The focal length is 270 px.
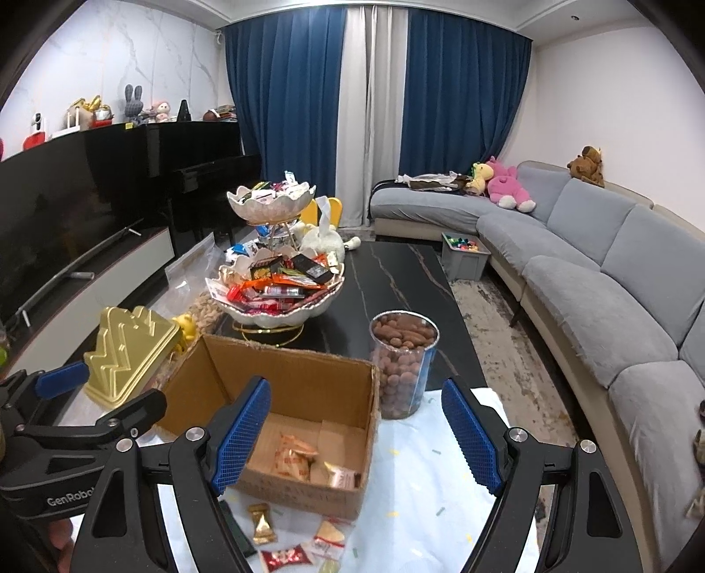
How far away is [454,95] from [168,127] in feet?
7.82

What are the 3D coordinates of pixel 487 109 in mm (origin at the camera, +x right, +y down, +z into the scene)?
(1234, -1823, 1857)

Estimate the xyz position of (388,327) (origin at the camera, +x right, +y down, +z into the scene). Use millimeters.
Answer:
(47, 36, 399)

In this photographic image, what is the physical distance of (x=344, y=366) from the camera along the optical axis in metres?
0.30

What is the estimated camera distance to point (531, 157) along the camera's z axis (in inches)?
81.25

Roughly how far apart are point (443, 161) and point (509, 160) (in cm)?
74.3

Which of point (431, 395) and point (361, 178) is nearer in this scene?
point (431, 395)

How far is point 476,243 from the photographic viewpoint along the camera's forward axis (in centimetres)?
165.5

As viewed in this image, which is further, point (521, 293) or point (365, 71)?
point (365, 71)

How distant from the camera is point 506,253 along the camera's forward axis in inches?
49.64

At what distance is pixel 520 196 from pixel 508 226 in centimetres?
70.0

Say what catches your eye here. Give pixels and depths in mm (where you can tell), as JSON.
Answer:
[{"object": "grey sofa", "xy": [595, 273]}, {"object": "snacks", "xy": [293, 459], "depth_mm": 294}, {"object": "gold candy", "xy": [262, 525], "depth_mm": 235}]

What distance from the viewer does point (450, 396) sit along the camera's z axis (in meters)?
0.10

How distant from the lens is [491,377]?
0.97 meters

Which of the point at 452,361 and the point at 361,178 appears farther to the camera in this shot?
the point at 361,178

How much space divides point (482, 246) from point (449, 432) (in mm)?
1522

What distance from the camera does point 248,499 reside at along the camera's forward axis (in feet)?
0.88

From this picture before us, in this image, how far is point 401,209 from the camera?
1739 mm
